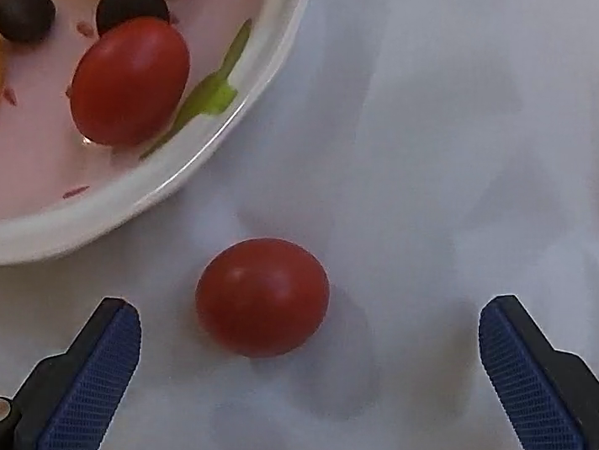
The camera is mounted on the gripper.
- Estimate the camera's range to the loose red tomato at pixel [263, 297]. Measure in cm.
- 11.8 centimetres.
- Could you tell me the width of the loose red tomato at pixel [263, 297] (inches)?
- 1.3 inches.
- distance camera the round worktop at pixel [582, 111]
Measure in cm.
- 13.5 centimetres.
